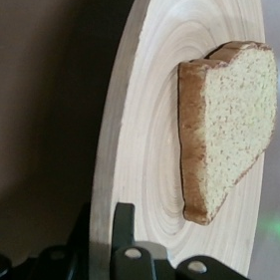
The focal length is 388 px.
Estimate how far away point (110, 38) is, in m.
0.22
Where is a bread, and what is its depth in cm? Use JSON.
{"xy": [231, 125], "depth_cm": 26.9}
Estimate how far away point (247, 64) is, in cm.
28.2
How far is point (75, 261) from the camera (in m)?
0.12
